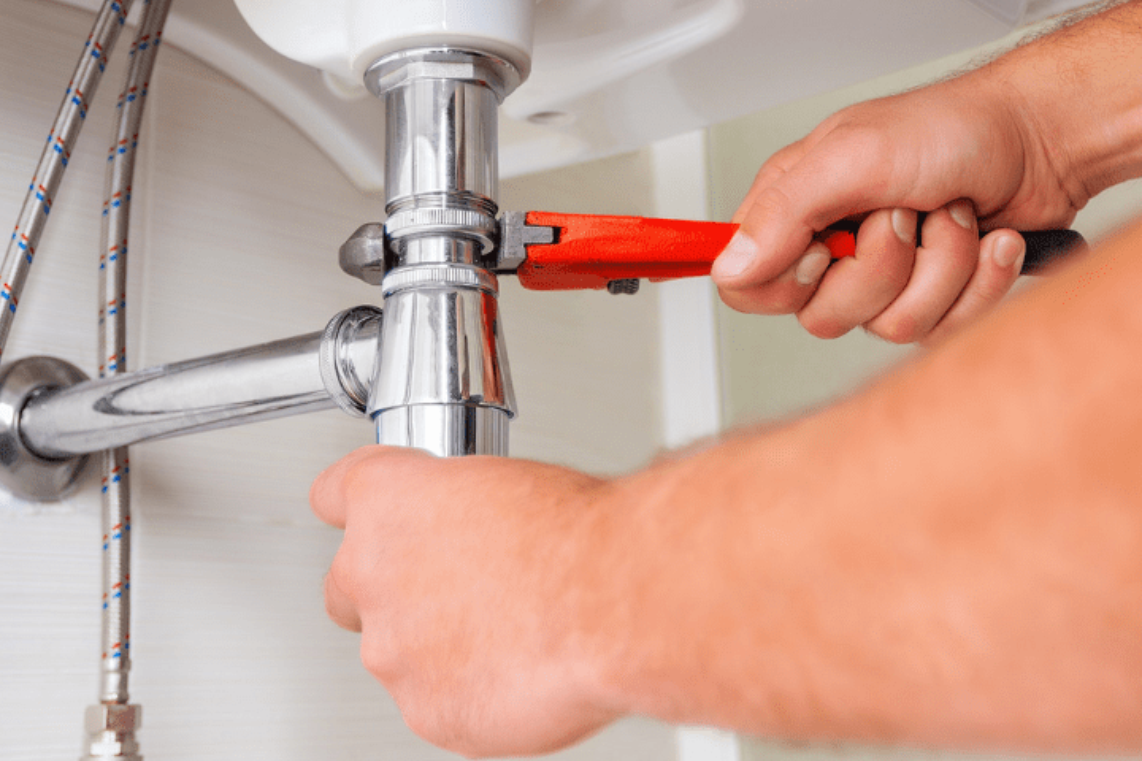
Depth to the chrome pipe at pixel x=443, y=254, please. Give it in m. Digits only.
0.625
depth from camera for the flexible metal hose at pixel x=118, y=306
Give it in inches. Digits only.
29.5
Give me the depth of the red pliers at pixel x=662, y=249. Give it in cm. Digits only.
64.3
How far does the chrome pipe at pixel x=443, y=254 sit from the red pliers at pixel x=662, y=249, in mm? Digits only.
76
